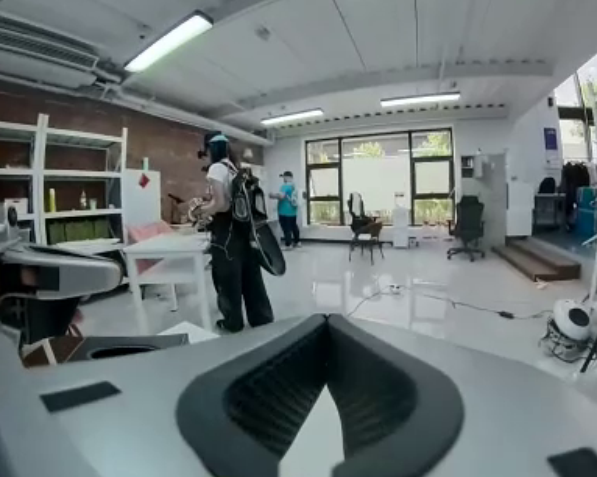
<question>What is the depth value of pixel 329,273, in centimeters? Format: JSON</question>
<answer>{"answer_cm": 345}</answer>
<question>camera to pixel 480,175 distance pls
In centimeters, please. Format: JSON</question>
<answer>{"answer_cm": 351}</answer>
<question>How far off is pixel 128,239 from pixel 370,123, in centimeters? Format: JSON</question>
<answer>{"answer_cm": 466}</answer>
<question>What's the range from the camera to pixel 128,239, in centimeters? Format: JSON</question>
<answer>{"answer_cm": 267}</answer>
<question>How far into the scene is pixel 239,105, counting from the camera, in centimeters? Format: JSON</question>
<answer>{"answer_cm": 379}</answer>
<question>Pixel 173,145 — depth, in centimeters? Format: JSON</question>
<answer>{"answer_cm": 376}</answer>
